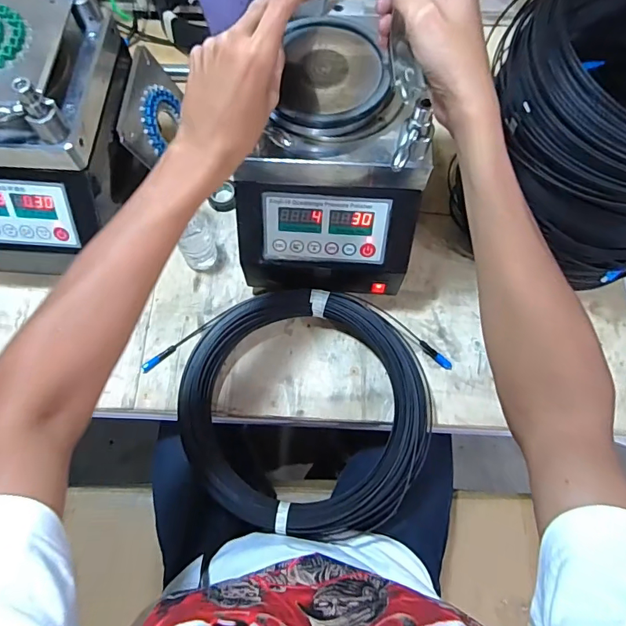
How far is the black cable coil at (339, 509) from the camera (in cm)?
58.4
